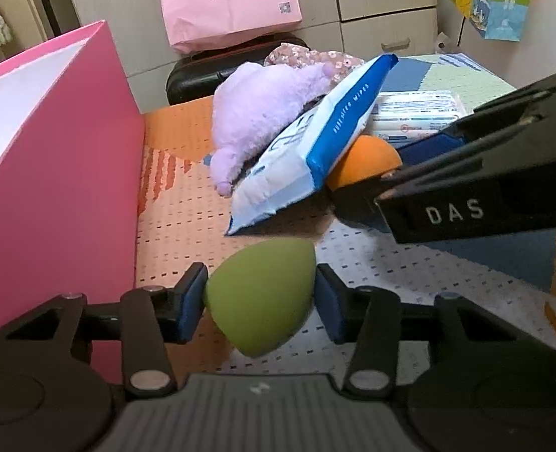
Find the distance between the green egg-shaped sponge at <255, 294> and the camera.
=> approx. 13.2 cm
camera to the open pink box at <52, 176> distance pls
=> approx. 12.6 cm
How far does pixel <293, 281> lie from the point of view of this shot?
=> approx. 13.5 cm
